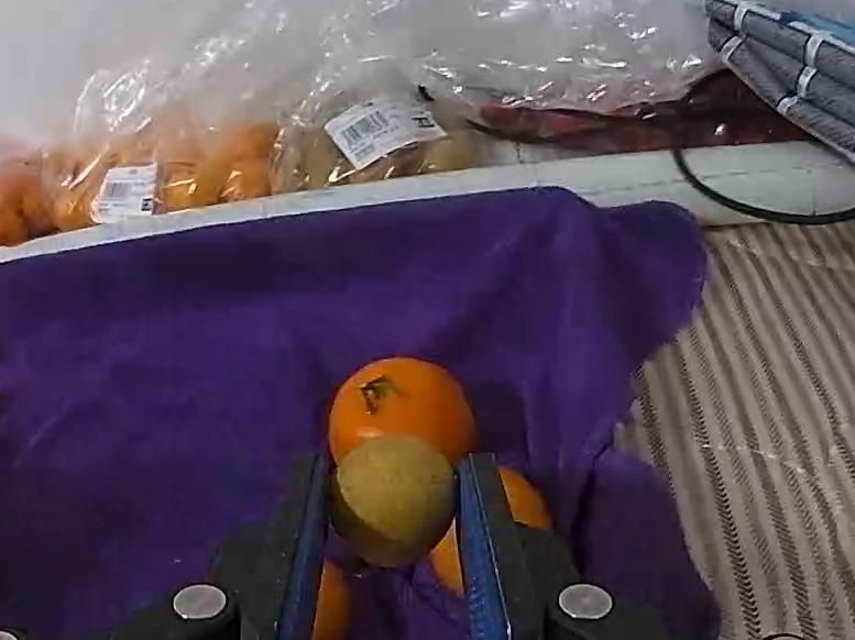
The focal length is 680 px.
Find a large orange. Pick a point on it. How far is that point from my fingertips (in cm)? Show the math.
Where the fingertips would meet: at (397, 486), depth: about 12.9 cm
Large orange: at (399, 394), depth: about 18.7 cm
Forward = object depth - fingertip depth = 18.7 - 12.9 = 5.8 cm
Right of the fingertips: about 0.1 cm
Down from the fingertips: about -1.0 cm
Distance = sqrt(forward^2 + right^2 + down^2) = sqrt(5.8^2 + 0.1^2 + (-1.0)^2) = 5.9 cm
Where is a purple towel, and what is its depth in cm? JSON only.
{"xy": [161, 378], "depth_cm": 27.3}
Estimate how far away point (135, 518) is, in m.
0.216
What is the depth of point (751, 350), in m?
0.220
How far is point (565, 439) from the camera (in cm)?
17.6
